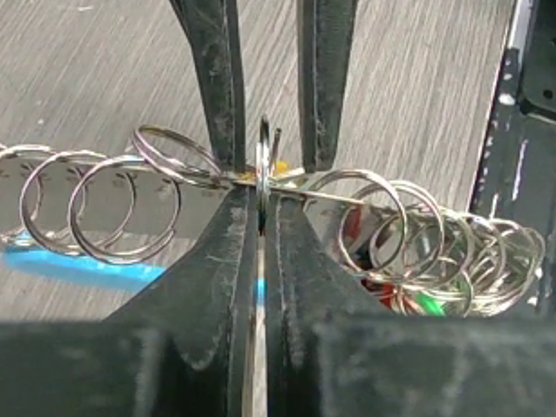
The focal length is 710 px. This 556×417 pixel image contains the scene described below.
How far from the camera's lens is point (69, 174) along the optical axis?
14.9cm

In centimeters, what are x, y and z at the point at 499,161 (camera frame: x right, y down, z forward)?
(12.1, -2.6, 38.8)

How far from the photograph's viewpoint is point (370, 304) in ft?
0.292

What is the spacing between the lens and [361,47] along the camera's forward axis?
0.409 meters

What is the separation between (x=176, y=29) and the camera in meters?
0.399

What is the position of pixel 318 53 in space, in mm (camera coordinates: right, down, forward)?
(7, -28, 124)

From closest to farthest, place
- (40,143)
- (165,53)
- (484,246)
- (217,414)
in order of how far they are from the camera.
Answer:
(217,414)
(484,246)
(40,143)
(165,53)

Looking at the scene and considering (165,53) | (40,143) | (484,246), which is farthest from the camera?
(165,53)

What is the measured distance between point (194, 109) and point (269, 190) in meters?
0.247

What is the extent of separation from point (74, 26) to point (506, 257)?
0.303 meters

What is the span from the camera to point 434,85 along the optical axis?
1.327 ft

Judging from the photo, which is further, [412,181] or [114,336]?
[412,181]

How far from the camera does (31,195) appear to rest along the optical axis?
15.1 centimetres

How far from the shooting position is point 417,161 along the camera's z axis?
383mm

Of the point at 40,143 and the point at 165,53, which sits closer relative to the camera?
the point at 40,143

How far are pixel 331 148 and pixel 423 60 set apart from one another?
293 mm

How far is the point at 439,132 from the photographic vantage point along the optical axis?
39.2 cm

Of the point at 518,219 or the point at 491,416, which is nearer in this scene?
the point at 491,416

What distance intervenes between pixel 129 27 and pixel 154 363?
38.3 centimetres

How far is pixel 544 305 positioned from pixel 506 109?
113 millimetres

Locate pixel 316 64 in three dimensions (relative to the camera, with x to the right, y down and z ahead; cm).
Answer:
(0.7, -2.6, 12.5)

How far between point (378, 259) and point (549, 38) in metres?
0.313

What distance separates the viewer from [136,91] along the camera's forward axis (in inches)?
15.00
